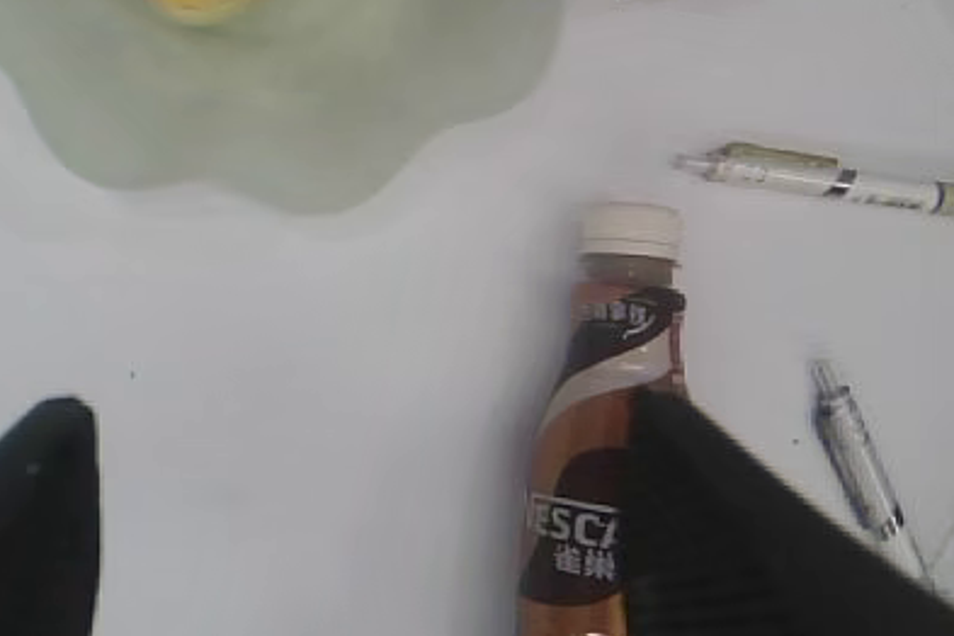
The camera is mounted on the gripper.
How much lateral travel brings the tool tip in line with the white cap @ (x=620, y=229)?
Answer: 8.7 cm to the right
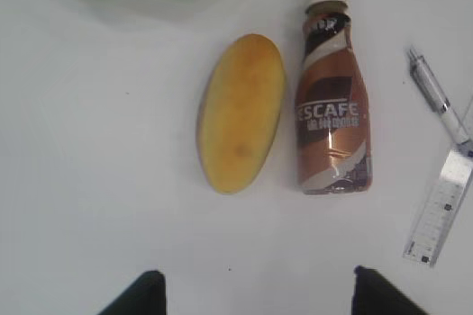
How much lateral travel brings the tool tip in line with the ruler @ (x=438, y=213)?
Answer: 15.9 cm to the right
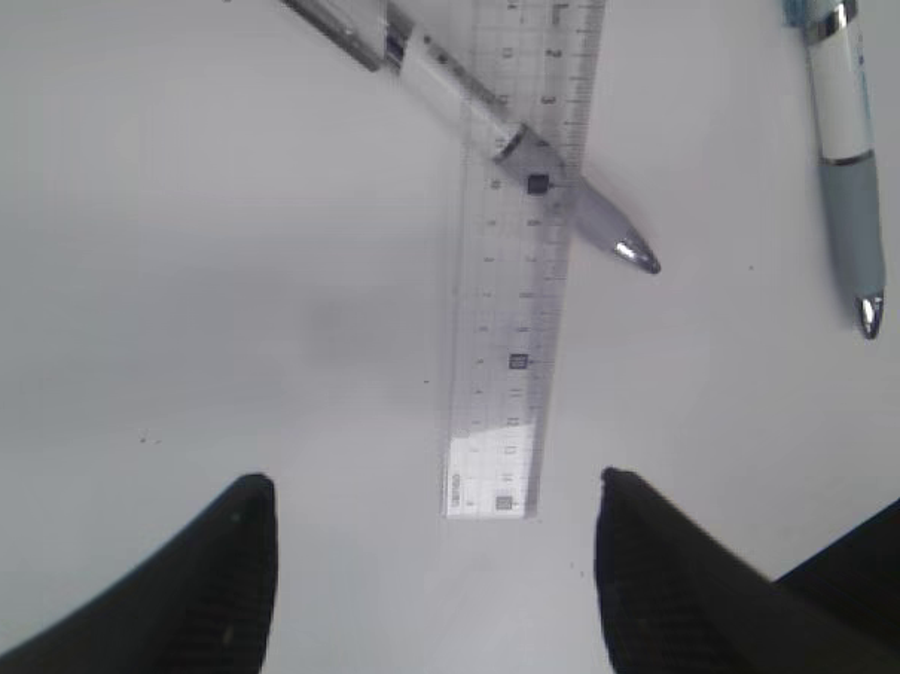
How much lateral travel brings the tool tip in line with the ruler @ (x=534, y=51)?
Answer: 2.4 cm to the right
